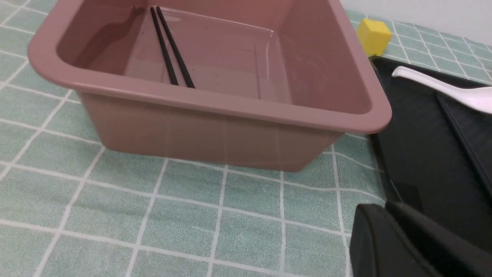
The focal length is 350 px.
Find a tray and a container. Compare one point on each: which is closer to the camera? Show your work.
Tray: at (415, 154), depth ~ 34.5 cm
Container: at (230, 105), depth ~ 19.8 cm
Depths: 19.8 < 34.5
Closer to the camera: container
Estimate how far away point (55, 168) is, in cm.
23.8
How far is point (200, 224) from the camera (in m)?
0.235
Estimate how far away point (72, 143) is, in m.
0.256
